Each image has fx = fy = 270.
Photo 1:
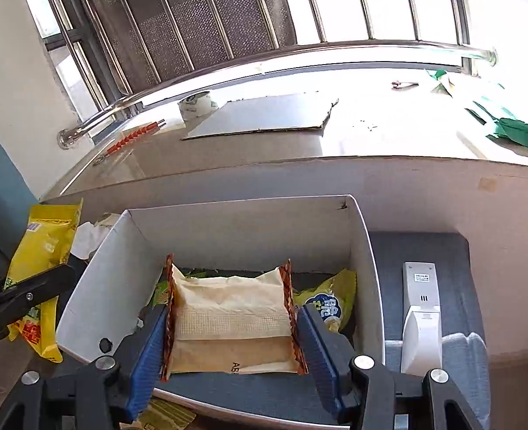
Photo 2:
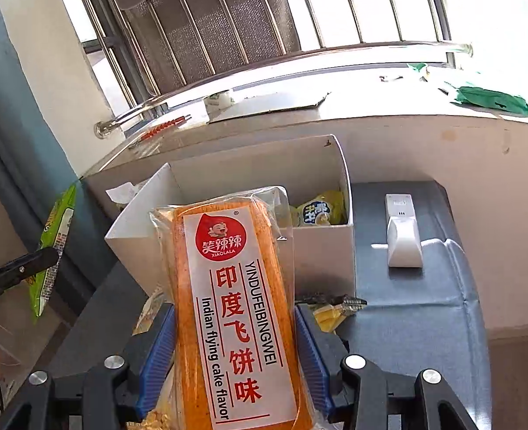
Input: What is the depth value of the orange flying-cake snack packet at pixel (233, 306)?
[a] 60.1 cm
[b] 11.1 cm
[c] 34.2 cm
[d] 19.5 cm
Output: [b] 11.1 cm
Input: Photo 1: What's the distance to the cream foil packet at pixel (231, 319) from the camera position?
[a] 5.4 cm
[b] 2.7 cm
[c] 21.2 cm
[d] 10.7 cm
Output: [d] 10.7 cm
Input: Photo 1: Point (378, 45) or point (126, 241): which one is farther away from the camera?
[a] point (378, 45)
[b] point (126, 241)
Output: [a] point (378, 45)
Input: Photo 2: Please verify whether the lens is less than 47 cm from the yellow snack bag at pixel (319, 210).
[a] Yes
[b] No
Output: [a] Yes
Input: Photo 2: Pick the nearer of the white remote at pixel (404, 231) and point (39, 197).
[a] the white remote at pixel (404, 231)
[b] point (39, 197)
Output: [a] the white remote at pixel (404, 231)
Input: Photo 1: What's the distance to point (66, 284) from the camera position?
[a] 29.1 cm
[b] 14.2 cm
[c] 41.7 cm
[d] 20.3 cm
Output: [b] 14.2 cm
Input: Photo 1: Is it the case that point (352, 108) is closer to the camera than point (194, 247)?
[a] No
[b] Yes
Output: [a] No
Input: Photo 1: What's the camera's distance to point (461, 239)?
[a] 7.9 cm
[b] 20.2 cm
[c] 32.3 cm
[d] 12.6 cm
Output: [c] 32.3 cm
